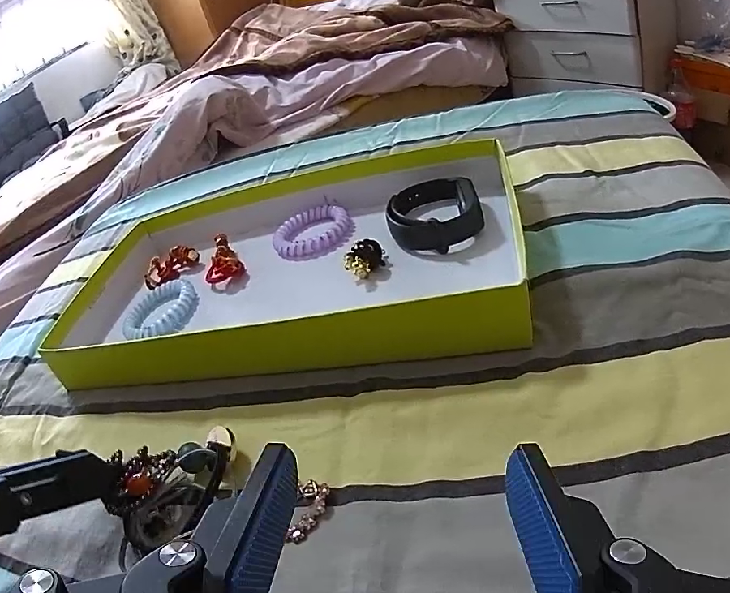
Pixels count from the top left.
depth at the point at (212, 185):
46.6 centimeters.
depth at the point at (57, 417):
25.6 centimeters.
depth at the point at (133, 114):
166.3 centimeters.
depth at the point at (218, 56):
206.4 centimeters.
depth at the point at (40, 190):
116.8 centimeters.
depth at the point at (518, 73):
123.1 centimeters.
